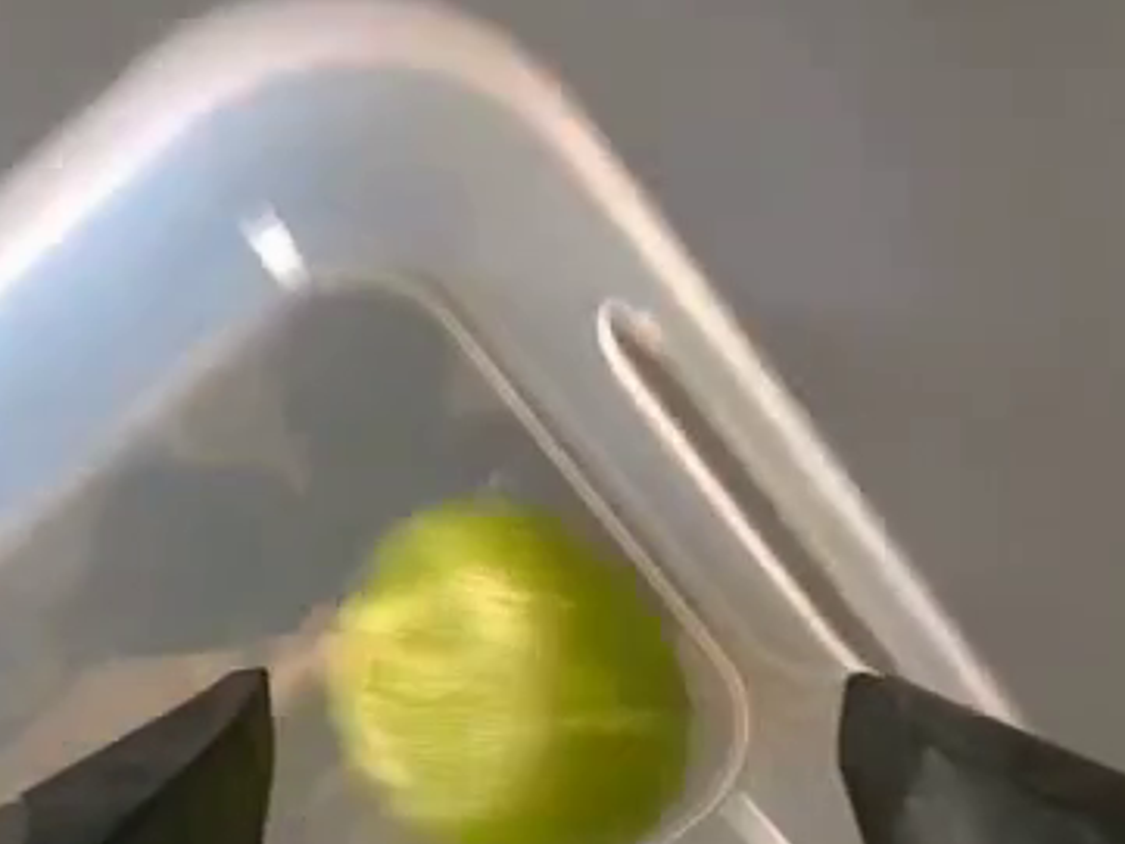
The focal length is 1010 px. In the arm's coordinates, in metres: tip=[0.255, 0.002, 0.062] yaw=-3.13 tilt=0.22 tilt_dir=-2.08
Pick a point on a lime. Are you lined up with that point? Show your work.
Lime: pixel (509, 683)
Where the gripper would land: (513, 632)
Offset right in the image ≈ -0.001 m
Offset up in the image ≈ -0.007 m
Image right, in the arm's axes = (cos(yaw), sin(yaw)) = (cos(-3.13), sin(-3.13)) = (-1.000, -0.012)
Image up, in the arm's axes = (-sin(yaw), cos(yaw)) = (0.012, -1.000)
Move = offset right * image right + offset up * image up = -0.001 * (-1.000, -0.012) + (-0.007) * (0.012, -1.000) = (0.001, 0.007) m
Target = tip + move = (0.255, 0.002) + (0.001, 0.007) = (0.256, 0.009) m
Distance to move = sqrt(0.001^2 + 0.007^2) = 0.007 m
Lined up (within 0.02 m)? 0.007 < 0.02, so yes
